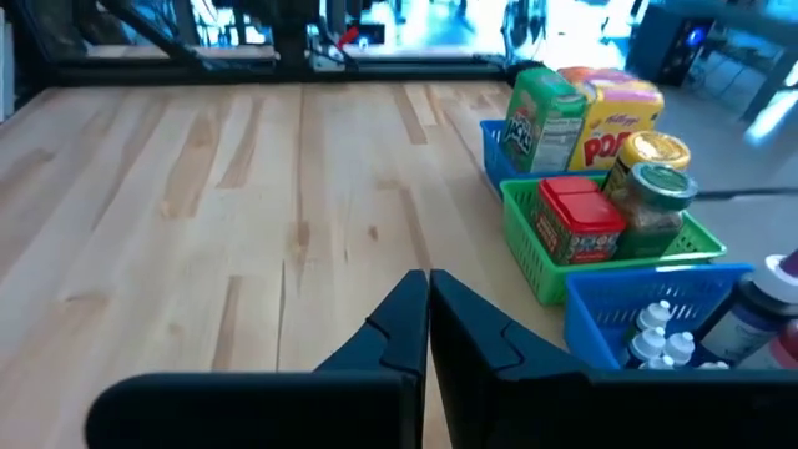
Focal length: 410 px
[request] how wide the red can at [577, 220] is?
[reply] around 2.8 inches
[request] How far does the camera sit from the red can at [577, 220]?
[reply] around 11.5 inches
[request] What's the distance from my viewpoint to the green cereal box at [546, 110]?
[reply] around 14.1 inches
